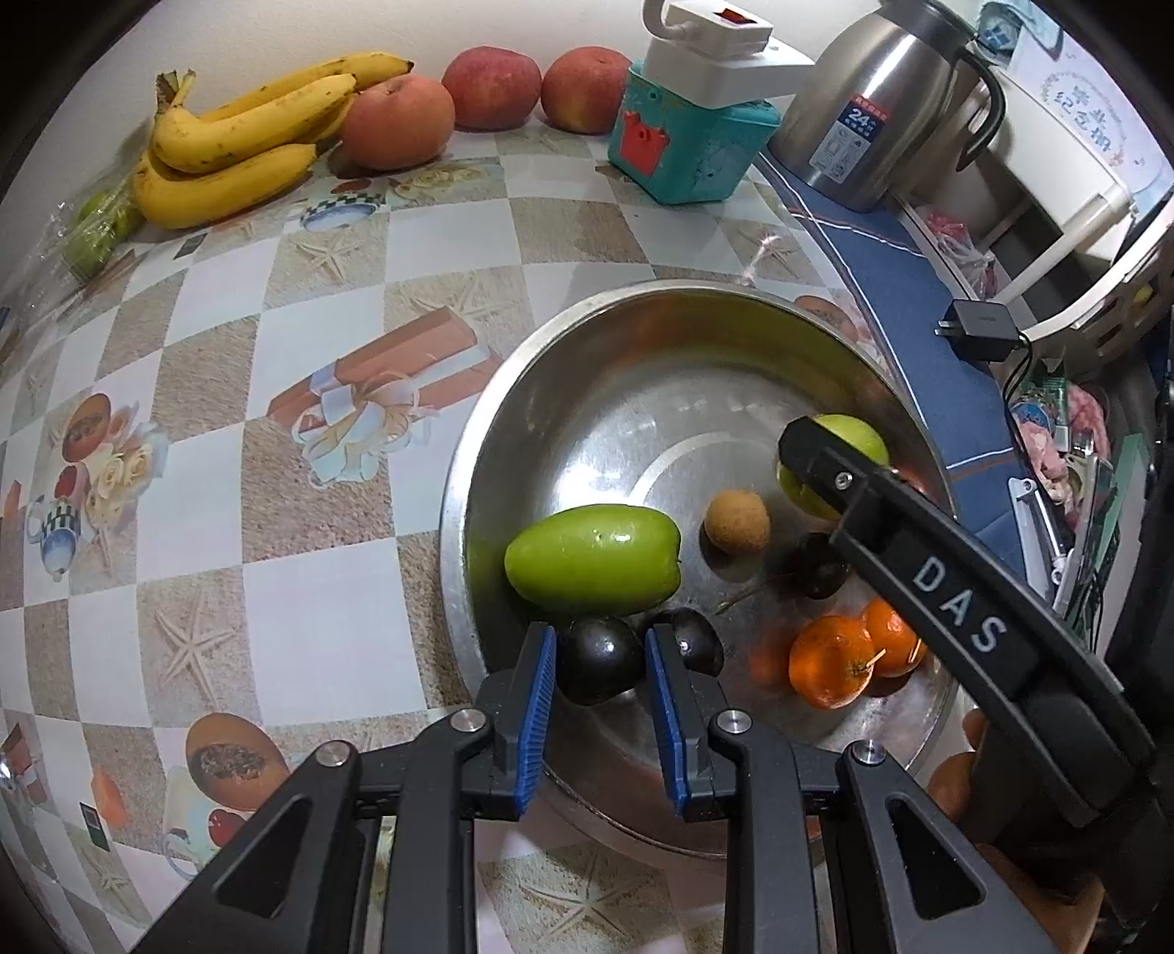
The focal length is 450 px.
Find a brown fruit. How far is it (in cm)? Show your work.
Pixel: (738, 522)
Endpoints: (737, 489), (737, 556)
Size in the image = 556 - 489 = 67 px
True size ~ 2.5 cm
Depth = focal length * true size / size in the image = 450 * 2.5 / 67 = 16.8 cm
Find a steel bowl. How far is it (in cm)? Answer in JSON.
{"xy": [507, 412], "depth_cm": 14.1}
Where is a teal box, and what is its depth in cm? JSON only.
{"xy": [690, 155], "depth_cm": 19.4}
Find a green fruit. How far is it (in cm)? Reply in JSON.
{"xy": [593, 562], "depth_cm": 13.0}
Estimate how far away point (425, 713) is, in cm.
13.6
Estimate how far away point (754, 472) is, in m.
0.19
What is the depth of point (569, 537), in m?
0.13
